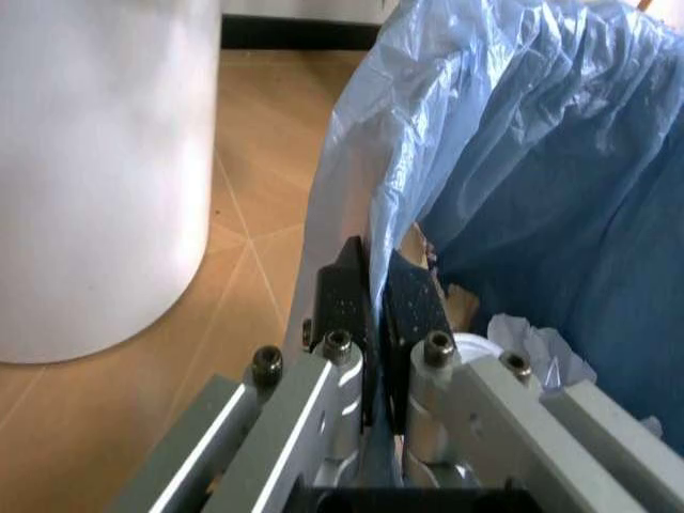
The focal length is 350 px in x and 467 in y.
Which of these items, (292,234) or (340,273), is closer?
(340,273)

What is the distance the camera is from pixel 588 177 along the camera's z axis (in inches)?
7.67

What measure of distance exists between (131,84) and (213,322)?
258mm

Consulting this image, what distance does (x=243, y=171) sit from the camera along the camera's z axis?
601mm

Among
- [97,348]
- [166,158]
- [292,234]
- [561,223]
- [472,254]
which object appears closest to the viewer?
[561,223]

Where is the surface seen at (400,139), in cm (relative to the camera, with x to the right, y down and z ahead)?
(1.9, -2.8, 11.1)

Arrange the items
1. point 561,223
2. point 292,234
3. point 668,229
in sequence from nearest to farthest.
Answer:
point 668,229 → point 561,223 → point 292,234

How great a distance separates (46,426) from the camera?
13.57 inches

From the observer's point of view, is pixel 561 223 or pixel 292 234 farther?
pixel 292 234

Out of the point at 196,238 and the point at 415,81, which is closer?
the point at 415,81

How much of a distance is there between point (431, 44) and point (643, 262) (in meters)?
0.163

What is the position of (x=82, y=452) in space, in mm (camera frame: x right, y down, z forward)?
(-258, 146, 345)

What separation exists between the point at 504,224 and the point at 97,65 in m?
0.279

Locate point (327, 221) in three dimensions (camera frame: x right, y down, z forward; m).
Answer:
(-0.005, -0.012, 0.151)

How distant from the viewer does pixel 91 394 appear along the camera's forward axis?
37.0cm

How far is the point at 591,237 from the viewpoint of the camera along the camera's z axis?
0.210 metres

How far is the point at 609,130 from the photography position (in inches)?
7.04

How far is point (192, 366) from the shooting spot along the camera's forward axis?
1.377 ft

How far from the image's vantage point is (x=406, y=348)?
9.3 centimetres

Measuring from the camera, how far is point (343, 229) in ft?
0.466

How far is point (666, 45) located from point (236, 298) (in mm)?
451

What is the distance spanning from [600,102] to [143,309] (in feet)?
1.430

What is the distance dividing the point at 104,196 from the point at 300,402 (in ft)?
0.952
